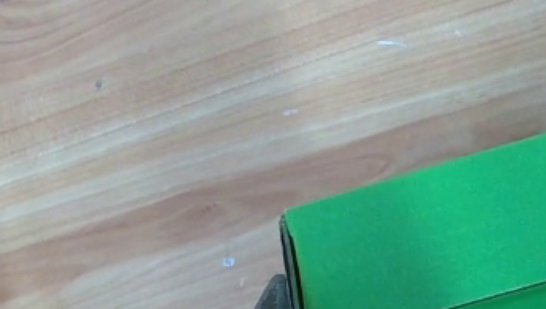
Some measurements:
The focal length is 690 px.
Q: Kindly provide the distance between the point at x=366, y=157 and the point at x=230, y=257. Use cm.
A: 4.6 centimeters.
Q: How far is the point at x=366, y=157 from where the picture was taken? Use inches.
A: 7.4 inches.
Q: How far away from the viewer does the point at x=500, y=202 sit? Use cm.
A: 10.1 centimeters.
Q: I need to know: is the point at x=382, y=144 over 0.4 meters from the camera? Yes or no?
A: No.
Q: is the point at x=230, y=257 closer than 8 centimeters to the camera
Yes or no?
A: No.
